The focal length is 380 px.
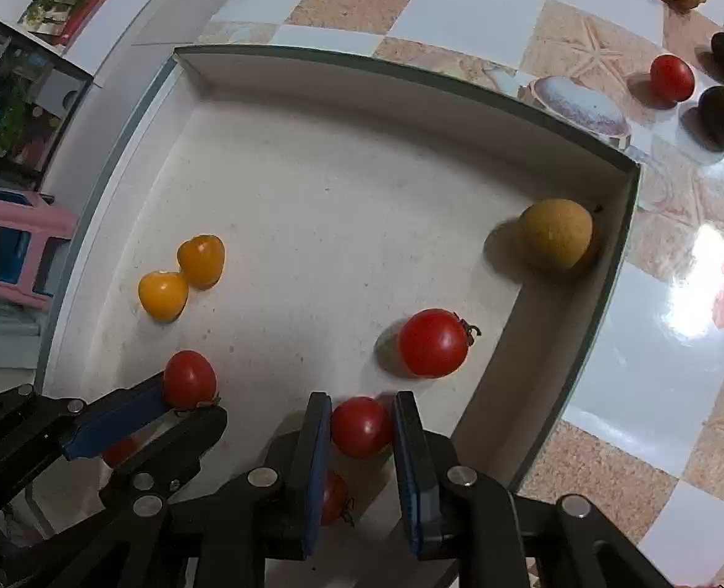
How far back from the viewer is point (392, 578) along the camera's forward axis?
4.67 inches

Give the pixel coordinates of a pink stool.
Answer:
[8,246]

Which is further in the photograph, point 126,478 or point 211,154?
point 211,154

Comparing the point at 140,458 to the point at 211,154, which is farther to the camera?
the point at 211,154

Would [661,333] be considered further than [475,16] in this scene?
No

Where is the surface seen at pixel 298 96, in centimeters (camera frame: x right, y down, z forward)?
(-2.9, -9.1, 15.5)

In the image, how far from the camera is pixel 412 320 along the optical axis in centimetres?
11.6

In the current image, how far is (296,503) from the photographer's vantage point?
2.85 inches

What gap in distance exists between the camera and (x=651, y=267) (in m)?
0.114

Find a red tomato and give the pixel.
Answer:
[669, 78]

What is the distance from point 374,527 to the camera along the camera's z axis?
124 mm

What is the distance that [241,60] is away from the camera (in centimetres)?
14.2

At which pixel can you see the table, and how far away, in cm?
(467, 11), 14.7 cm

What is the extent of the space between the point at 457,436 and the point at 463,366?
25 millimetres

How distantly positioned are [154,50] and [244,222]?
58.51 inches

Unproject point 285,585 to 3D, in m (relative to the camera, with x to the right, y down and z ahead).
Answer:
(-0.034, 0.128, 0.128)

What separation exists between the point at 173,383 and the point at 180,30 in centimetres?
150.0

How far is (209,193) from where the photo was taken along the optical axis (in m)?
0.166

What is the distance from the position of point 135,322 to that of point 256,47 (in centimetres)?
14.3

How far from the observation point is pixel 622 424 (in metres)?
0.110
